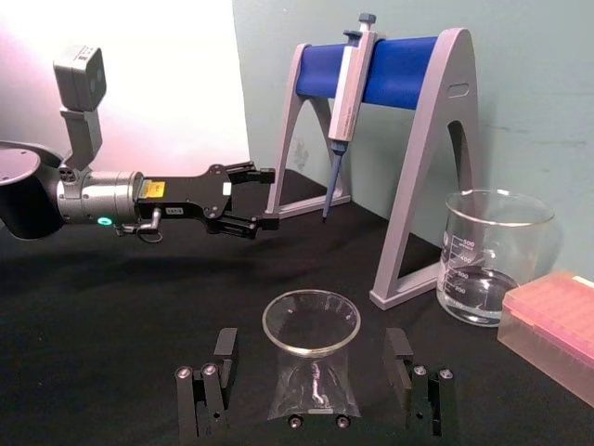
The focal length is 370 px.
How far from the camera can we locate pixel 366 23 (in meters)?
0.394

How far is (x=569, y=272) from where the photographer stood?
366mm

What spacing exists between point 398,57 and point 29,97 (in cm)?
91.2

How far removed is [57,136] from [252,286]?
0.799 m

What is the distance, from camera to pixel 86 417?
29.0 centimetres

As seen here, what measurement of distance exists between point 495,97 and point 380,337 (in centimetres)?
28.5

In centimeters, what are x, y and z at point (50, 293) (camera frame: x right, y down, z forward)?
(-30.7, 8.8, 45.5)

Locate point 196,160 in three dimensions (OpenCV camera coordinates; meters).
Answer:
(-0.292, -0.186, 1.083)

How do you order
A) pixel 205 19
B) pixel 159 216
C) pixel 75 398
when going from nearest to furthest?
pixel 75 398
pixel 159 216
pixel 205 19

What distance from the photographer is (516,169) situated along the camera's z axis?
392mm

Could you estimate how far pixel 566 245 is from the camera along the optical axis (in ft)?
1.191

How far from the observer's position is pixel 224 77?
101.8 cm

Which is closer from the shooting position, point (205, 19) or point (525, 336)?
point (525, 336)

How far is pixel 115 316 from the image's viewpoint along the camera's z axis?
1.331 feet

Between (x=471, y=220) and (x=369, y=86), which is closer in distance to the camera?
(x=471, y=220)

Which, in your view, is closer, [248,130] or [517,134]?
[517,134]

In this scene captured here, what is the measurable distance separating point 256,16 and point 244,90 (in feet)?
0.722

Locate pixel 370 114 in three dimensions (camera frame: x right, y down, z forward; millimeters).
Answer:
(122, -175, 588)

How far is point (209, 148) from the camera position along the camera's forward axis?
1082mm

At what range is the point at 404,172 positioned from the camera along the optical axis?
36.3 cm

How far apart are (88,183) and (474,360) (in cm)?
40.8

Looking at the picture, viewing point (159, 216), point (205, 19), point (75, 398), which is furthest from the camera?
point (205, 19)

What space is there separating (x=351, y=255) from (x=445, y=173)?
165mm
